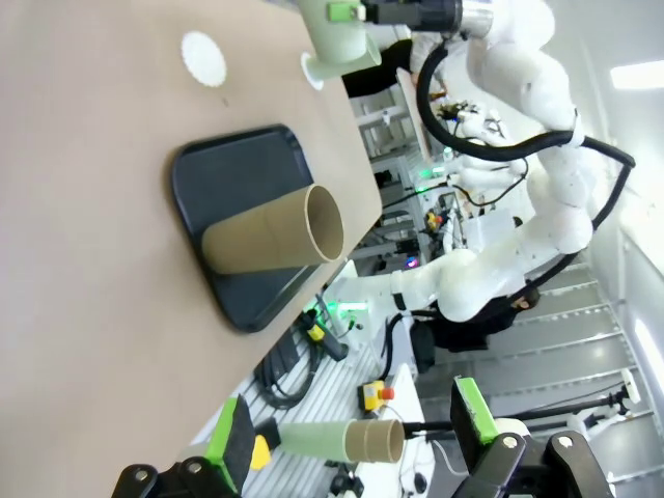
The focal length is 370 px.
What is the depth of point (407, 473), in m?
1.125
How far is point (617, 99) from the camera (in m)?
2.560
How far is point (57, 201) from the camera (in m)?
0.262
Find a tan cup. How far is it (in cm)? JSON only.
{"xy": [275, 233], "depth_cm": 36.9}
